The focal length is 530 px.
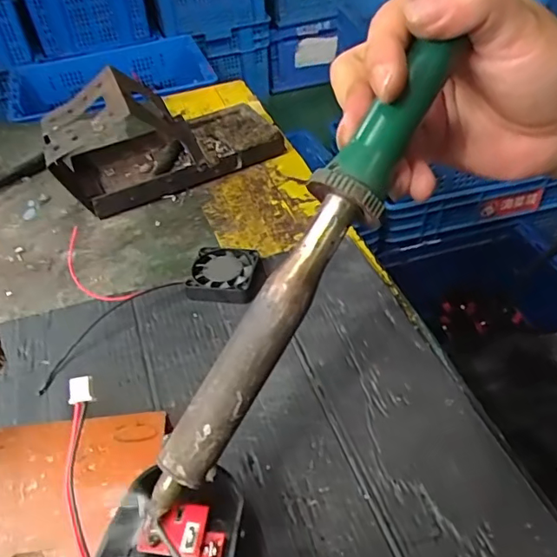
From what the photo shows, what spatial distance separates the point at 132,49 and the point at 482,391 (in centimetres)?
165.3

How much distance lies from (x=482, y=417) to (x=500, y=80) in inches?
6.14

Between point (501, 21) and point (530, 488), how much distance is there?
193 mm

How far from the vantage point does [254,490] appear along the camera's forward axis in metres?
0.240

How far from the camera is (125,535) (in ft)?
0.633

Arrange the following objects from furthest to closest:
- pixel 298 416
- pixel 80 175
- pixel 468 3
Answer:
pixel 80 175, pixel 298 416, pixel 468 3

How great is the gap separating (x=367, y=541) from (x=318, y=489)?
29 mm

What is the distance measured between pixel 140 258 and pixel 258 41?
5.608 ft

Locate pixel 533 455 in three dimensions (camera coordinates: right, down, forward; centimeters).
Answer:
(17.6, 12.3, 37.1)

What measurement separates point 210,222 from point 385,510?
236mm

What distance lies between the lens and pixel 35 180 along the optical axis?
0.442 meters

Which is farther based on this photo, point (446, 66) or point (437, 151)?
point (437, 151)

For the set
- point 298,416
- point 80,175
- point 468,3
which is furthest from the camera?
point 80,175

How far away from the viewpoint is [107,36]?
1.739m

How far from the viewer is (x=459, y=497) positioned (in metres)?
0.231

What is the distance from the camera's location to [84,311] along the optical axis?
12.79 inches

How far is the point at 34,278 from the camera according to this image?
1.172ft

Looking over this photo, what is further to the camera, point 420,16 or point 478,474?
point 478,474

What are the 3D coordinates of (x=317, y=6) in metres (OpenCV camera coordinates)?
(0.140, -0.966, 1.899)

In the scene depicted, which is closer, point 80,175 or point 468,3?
point 468,3

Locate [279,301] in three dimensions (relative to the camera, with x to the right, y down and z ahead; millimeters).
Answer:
(0, 9, 201)

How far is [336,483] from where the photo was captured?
240 mm

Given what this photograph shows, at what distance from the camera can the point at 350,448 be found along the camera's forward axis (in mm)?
252
